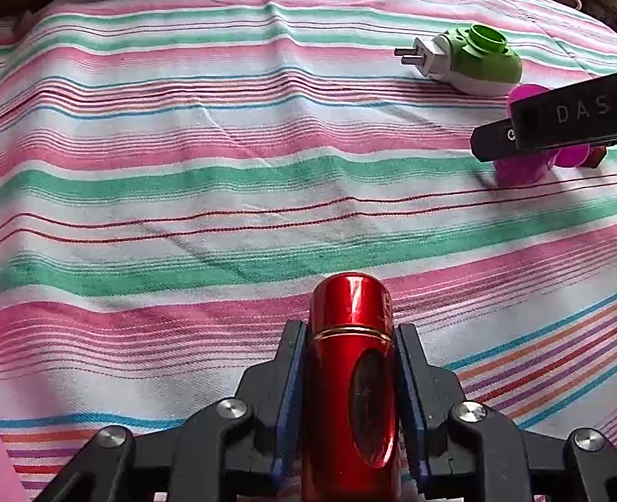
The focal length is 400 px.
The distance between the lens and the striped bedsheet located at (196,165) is 166 mm.
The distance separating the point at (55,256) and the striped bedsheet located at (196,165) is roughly 71 mm.
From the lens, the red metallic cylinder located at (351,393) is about 94 mm away.
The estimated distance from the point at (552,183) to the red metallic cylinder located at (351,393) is 179 mm.
